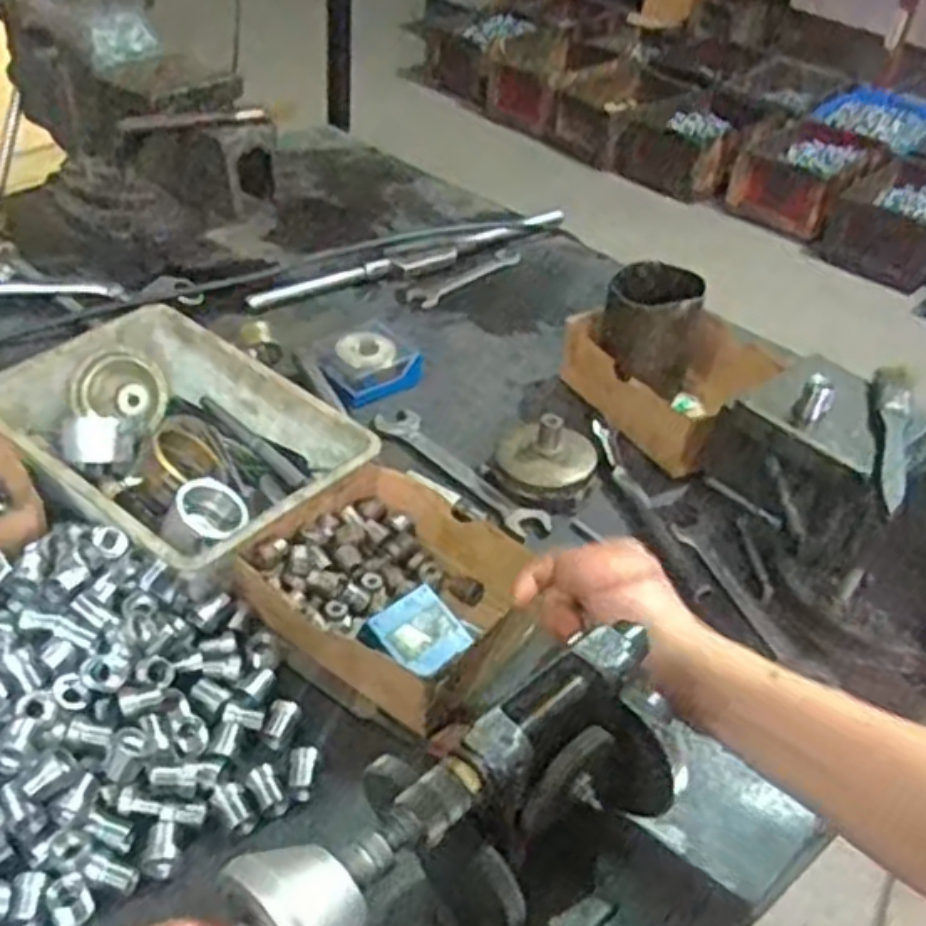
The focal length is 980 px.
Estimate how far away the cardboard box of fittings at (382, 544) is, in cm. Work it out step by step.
Endpoints: (303, 502), (474, 716)
Real size ≈ 17.6 cm
Size in pixels = √((474 − 303)² + (716 − 502)²) = 274 px
Distance from the camera = focal length × real size ÷ size in pixels = 980 × 17.6 ÷ 274 = 62.9 cm
